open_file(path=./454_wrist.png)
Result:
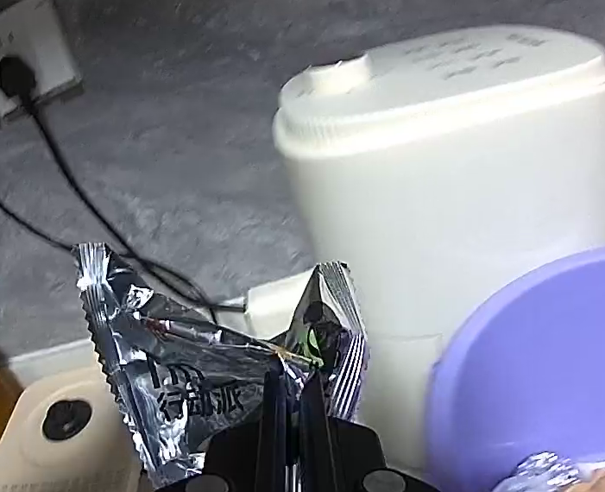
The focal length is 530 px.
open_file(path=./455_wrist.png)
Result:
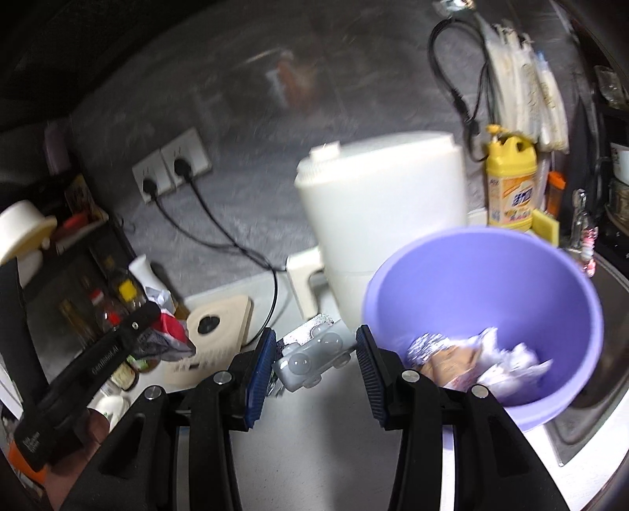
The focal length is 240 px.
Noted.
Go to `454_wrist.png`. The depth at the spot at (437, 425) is 7 inches.
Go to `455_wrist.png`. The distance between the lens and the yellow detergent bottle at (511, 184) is 14 inches.
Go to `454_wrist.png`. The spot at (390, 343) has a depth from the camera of 11 inches.
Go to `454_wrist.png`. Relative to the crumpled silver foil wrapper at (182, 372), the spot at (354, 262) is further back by 5 inches.
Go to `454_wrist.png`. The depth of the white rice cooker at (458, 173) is 9 inches.
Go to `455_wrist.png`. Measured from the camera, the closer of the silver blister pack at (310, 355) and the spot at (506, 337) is the silver blister pack at (310, 355).
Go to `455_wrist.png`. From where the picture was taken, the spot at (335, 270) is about 11 inches away.
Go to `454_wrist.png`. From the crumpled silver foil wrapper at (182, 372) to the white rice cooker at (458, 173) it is 6 inches.
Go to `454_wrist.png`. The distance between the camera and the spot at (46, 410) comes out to 19 inches.
